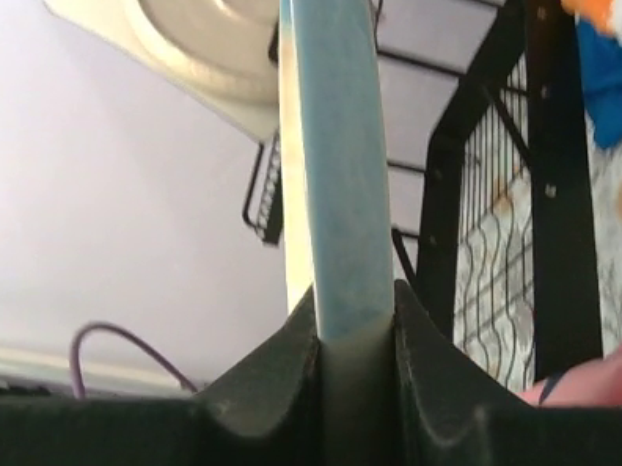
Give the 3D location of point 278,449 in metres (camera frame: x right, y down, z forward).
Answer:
(-0.003, 0.019, 0.055)

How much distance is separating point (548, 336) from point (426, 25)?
0.504 metres

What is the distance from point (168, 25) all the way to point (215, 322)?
2.023 feet

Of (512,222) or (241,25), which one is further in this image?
(512,222)

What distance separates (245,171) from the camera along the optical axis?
0.885 meters

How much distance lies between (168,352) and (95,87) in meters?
0.440

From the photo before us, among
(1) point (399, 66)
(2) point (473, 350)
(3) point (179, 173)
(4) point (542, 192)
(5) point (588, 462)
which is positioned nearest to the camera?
(5) point (588, 462)

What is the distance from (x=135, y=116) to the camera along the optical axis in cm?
85.9

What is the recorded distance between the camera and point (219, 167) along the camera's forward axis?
34.81 inches

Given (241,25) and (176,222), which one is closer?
(241,25)

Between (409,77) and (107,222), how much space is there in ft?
1.593

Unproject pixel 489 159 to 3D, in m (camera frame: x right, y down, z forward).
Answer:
(0.222, -0.092, 0.750)

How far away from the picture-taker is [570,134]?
470 millimetres

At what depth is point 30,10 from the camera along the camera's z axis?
0.801 m

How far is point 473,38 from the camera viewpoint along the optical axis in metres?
0.778

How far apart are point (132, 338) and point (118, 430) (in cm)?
100.3

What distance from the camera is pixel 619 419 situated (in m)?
0.033

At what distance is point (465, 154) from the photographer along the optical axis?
78.9cm

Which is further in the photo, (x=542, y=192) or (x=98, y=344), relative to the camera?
(x=98, y=344)

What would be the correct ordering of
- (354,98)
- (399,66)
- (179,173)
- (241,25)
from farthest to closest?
(179,173) > (399,66) > (241,25) > (354,98)

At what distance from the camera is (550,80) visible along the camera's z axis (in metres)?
0.489

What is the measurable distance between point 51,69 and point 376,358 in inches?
33.30

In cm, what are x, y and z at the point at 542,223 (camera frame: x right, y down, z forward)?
(16.8, -0.7, 43.4)
